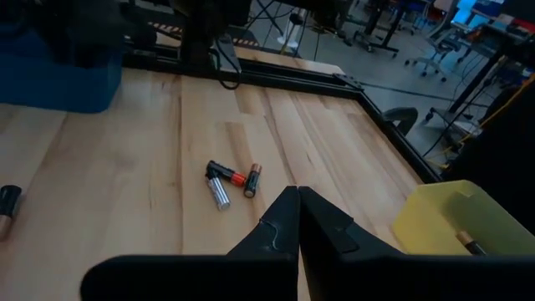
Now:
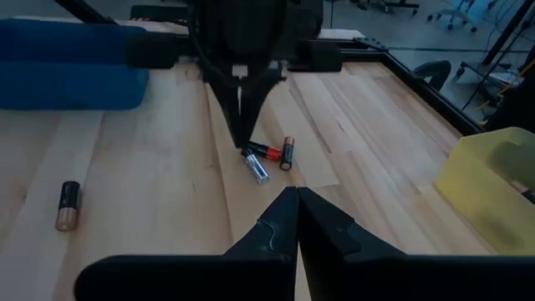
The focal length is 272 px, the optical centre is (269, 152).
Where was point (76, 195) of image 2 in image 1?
[14, 201]
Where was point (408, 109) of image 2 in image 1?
[375, 150]
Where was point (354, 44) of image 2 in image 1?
[332, 79]
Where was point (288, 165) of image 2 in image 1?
[252, 193]
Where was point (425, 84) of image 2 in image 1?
[393, 127]
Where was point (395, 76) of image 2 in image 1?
[368, 115]
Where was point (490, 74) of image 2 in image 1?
[454, 122]
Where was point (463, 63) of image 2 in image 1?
[432, 109]
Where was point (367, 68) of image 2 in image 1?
[342, 104]
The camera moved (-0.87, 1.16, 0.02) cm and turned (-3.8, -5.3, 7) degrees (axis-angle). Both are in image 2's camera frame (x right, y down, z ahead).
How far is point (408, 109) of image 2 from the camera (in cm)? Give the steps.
In image 1: (375, 150)
Lens distortion: small
With the camera's turn undone = (375, 150) rotated by (3.8, 5.3, -7) degrees = (403, 116)
Disparity in y = 116 − 109 = 7 px, too small to triangulate
Depth ≈ 46.3 cm
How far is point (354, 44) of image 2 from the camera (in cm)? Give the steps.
In image 1: (332, 79)
Lens distortion: small
With the camera's turn undone = (332, 79) rotated by (3.8, 5.3, -7) degrees = (350, 48)
Disparity in x = 350 − 354 = -4 px, too small to triangulate
Depth ≈ 60.4 cm
